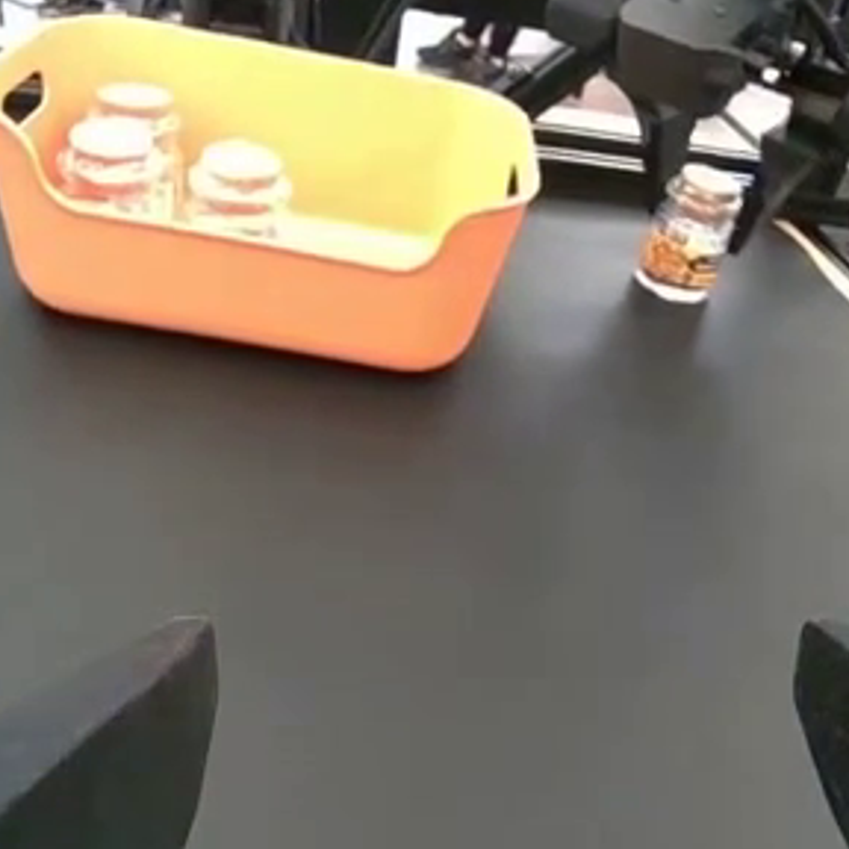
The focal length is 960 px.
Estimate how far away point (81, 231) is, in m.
0.34
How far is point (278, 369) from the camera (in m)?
0.37
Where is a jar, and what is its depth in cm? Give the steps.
Pixel: (682, 254)
Edge pixels: (667, 299), (710, 170)
Size in pixels = sqrt((710 - 667)^2 + (299 - 170)^2) = 136 px
Real size: about 6.4 cm
Depth = focal length * real size / size in pixels = 960 * 6.4 / 136 = 45.2 cm
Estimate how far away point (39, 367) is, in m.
0.35
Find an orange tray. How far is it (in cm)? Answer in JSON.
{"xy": [405, 145], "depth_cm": 44.7}
